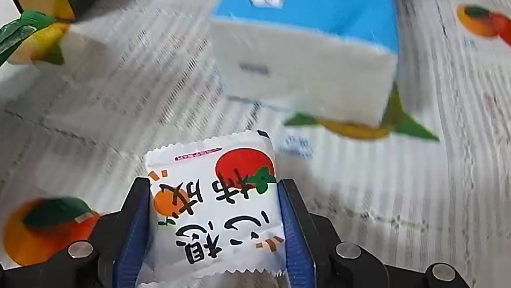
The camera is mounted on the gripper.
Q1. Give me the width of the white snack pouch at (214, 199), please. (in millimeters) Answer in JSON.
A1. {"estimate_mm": 42}

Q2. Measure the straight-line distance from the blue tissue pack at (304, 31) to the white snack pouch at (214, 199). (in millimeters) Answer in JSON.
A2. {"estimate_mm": 77}

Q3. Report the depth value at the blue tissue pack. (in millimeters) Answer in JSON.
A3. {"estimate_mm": 133}

